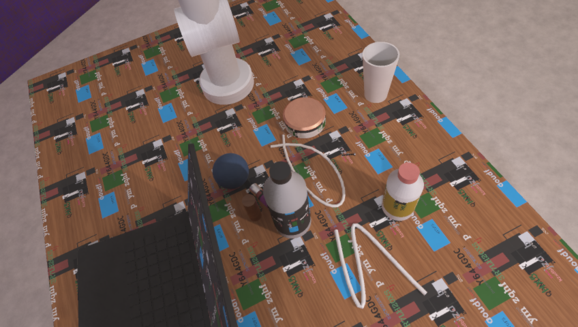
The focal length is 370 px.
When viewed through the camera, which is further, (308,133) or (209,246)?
(308,133)

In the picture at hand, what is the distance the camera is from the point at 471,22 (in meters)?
2.19

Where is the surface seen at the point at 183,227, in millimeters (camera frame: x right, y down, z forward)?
(-187, 113, 663)

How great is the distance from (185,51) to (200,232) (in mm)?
565

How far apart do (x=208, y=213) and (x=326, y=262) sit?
23.8 centimetres

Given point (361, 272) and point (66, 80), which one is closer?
point (361, 272)

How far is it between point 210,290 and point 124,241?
23.6 cm

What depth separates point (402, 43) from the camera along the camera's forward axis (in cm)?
215.5

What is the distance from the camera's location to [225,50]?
2.417ft

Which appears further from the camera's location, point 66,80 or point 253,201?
point 66,80

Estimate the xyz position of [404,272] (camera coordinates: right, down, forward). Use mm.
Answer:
(182, 171, 588)

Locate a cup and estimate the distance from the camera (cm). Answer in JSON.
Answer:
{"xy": [379, 74], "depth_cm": 70.0}

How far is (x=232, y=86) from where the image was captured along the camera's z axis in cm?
80.1

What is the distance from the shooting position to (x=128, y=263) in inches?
25.19

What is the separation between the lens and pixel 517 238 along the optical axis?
1.978 ft

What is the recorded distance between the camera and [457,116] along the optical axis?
184.8cm

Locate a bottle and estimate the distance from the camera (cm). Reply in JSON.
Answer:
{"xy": [287, 200], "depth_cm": 53.4}

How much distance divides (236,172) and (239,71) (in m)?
0.27

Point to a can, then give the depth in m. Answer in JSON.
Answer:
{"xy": [304, 118], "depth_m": 0.735}

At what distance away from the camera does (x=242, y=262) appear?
24.85 inches
